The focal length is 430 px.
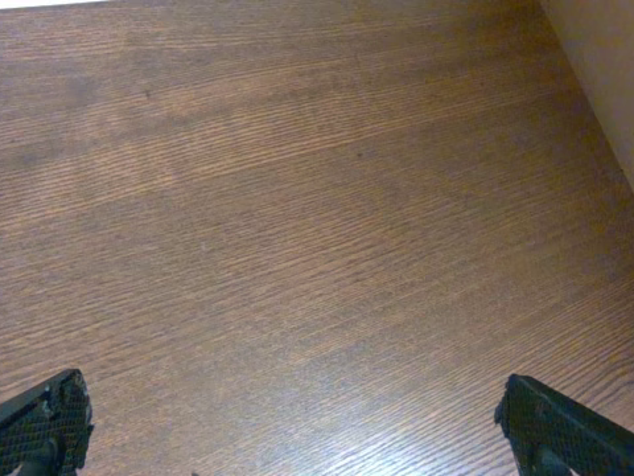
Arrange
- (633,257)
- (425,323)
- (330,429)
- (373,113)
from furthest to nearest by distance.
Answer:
(633,257) → (373,113) → (425,323) → (330,429)

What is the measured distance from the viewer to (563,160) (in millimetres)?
429

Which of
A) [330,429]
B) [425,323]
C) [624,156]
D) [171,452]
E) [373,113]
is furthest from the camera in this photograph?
[624,156]

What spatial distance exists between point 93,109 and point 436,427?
325 millimetres

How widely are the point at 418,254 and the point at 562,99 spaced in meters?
0.259

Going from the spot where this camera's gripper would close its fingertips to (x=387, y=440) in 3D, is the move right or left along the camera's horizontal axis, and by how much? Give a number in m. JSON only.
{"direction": "right", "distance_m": 0.053}

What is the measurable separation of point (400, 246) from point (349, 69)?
0.158 metres

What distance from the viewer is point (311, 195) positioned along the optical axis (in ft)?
1.056

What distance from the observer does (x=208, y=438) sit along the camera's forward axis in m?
0.254

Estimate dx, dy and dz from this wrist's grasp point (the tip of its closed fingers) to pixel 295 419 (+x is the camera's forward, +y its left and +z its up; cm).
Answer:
(18.0, 0.9, -8.2)

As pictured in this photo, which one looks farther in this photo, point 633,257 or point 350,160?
point 633,257

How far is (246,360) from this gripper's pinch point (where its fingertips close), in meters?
0.189

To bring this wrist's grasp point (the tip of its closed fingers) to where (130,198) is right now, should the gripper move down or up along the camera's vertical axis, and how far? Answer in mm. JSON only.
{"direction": "up", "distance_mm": 60}

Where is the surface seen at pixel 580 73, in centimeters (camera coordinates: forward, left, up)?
(47.1, -28.3, 17.7)

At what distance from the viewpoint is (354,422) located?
28.8cm

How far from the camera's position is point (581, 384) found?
0.363 m

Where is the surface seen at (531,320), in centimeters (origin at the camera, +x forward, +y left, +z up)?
(36.2, -17.7, -6.8)

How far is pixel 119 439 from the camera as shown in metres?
0.238

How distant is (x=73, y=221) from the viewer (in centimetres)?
26.0

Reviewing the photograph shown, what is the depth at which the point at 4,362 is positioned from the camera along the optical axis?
228 mm

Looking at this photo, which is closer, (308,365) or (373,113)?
(308,365)

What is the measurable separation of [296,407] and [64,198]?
199 millimetres

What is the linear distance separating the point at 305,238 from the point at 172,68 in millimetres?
160

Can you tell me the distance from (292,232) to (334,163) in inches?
2.71

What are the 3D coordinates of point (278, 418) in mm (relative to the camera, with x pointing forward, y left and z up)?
(271, 25, -115)

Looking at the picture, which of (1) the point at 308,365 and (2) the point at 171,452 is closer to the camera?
(2) the point at 171,452

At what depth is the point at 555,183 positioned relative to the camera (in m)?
0.416
